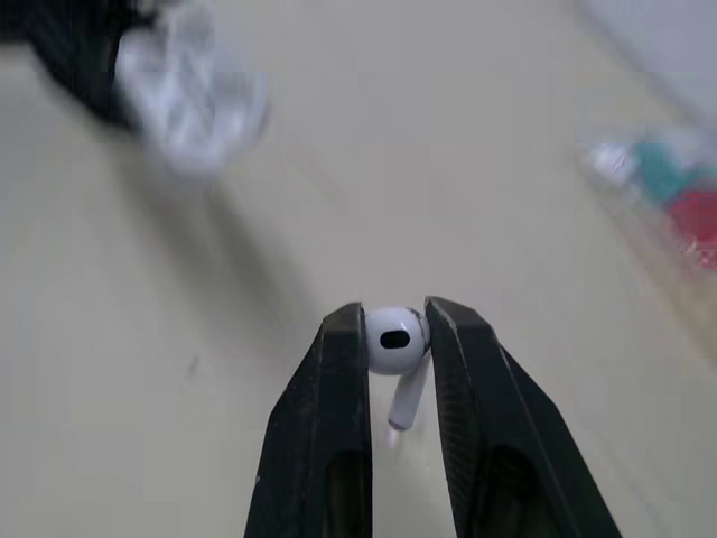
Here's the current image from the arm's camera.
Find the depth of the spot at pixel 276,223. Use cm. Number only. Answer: 30.3
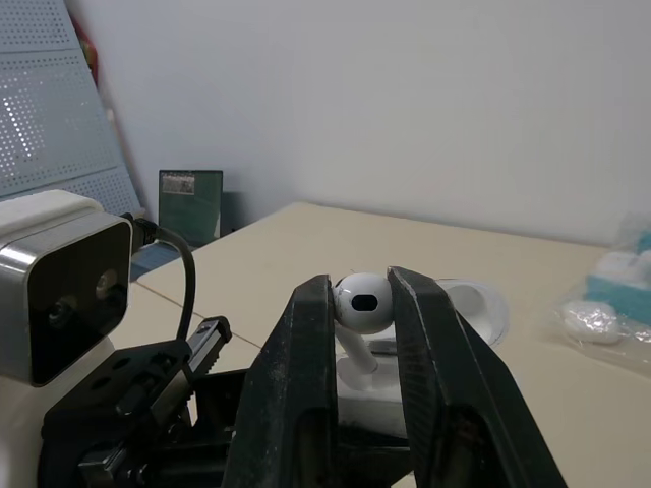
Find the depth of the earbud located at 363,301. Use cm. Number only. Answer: 9.2
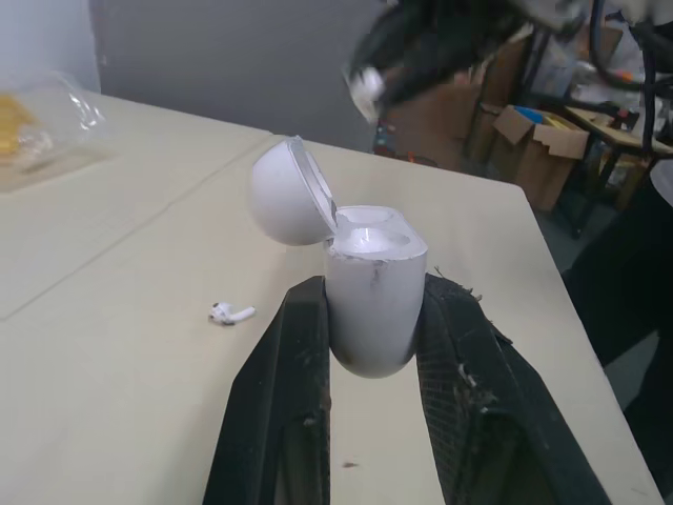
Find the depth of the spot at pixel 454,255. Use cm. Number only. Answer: 39.8
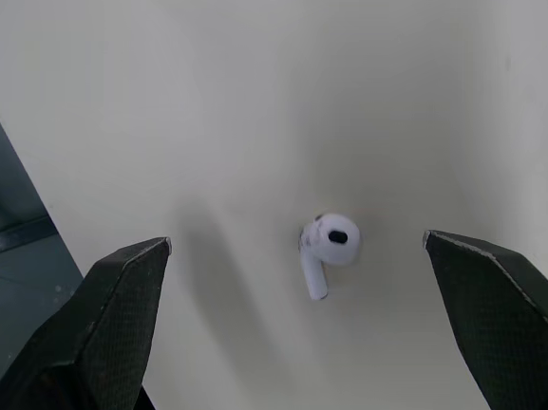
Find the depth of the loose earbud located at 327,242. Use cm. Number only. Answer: 11.0
